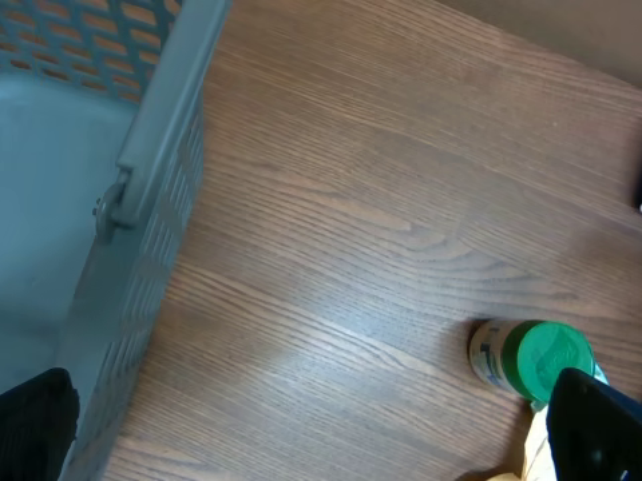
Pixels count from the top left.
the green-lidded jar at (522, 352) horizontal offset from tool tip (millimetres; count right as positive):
156
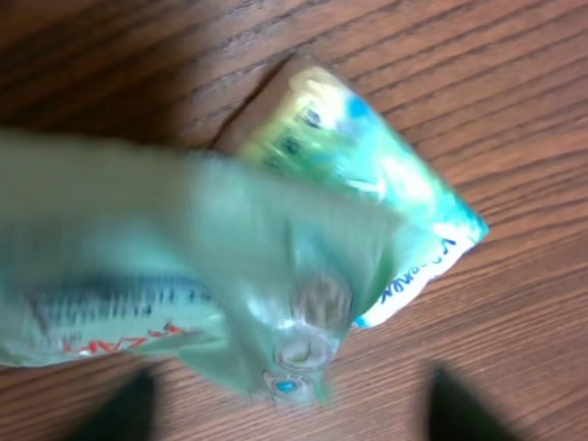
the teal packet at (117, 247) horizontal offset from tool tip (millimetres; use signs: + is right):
-36
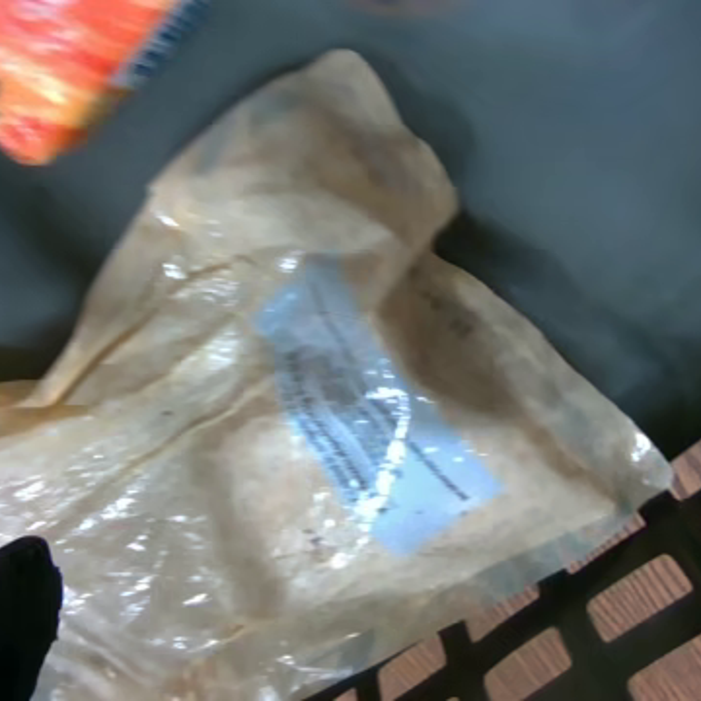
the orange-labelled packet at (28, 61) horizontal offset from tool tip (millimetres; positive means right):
-73
